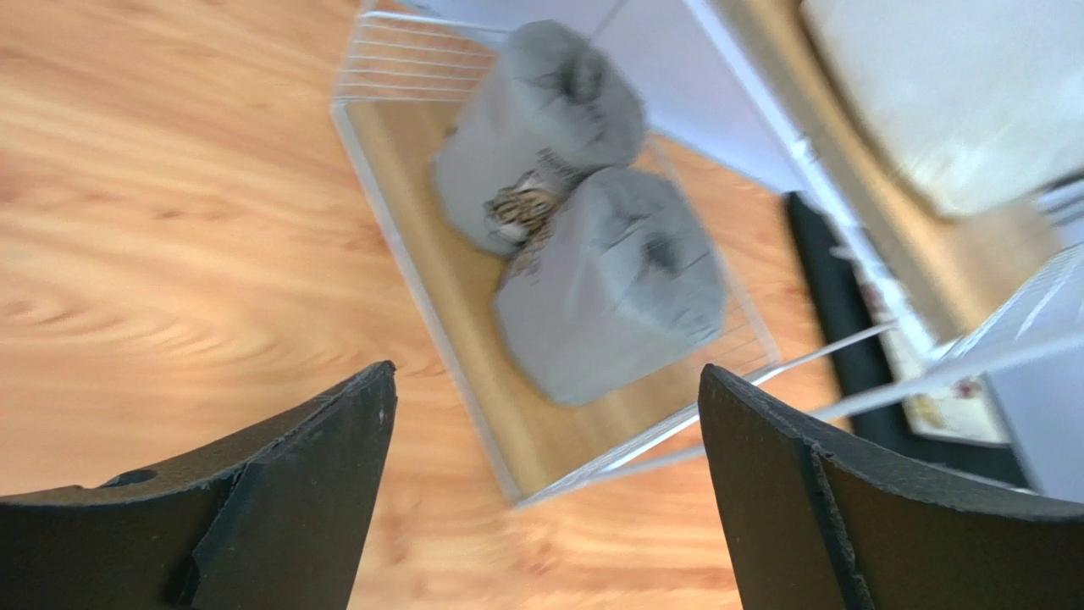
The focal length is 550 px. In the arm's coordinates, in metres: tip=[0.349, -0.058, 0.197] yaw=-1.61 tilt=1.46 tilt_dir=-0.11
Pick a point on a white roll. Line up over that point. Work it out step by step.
White roll: at (942, 89)
Spot straight below the gripper: (366, 510)
Offset right in the picture: about 0.080 m
Offset up in the picture: about 0.077 m
Picture right, in the arm's axes = (cos(yaw), sin(yaw)) = (cos(-1.61), sin(-1.61)) = (-0.039, -0.999)
Picture up, in the arm's axes = (-sin(yaw), cos(yaw)) = (0.999, -0.039)
Move = offset right * picture right + offset up * picture up = 0.080 * (-0.039, -0.999) + 0.077 * (0.999, -0.039) = (0.074, -0.083) m
Target = tip + move = (0.349, -0.058) + (0.074, -0.083) = (0.423, -0.141) m
Distance to move = sqrt(0.074^2 + (-0.083)^2) = 0.111 m
Lined up before the move (within 0.02 m)? 0.111 >= 0.02, so no
